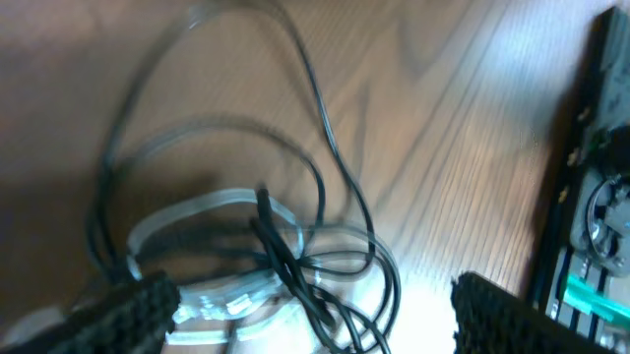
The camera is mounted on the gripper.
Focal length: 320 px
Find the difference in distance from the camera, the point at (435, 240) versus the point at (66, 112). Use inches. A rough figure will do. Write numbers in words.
Two inches.
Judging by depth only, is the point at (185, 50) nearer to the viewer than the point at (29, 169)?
No.
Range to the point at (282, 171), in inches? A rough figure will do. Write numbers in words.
Nine inches.
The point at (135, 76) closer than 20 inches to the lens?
Yes.
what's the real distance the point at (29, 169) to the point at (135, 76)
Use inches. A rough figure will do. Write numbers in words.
Three inches.
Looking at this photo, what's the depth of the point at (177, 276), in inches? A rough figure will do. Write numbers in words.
Eight inches.
